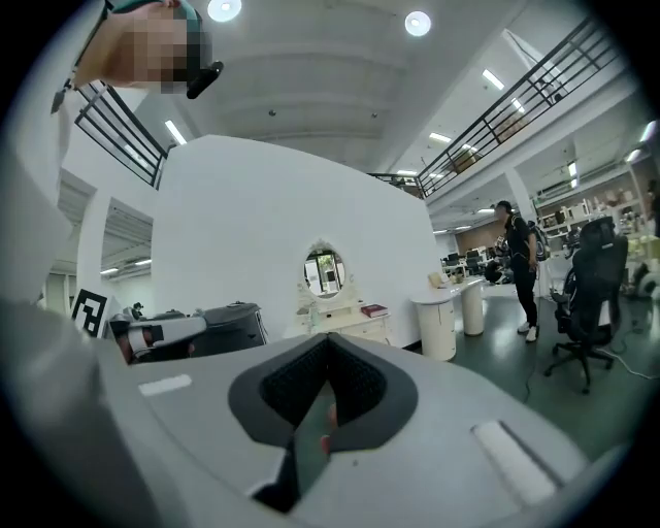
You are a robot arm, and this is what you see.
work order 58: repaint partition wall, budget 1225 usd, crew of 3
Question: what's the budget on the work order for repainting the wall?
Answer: 1225 usd

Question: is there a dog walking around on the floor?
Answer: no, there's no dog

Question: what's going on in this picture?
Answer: a fisheye view from a gripper shows a big indoor workspace with a white wall, some furniture, an office chair and a couple of people.

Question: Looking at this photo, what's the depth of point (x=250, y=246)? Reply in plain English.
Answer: The distance from the camera to point (x=250, y=246) is 1.61 m.

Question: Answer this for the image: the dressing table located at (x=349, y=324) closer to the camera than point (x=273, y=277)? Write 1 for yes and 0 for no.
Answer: 1

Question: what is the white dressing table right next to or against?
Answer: it's up against the big white wall.

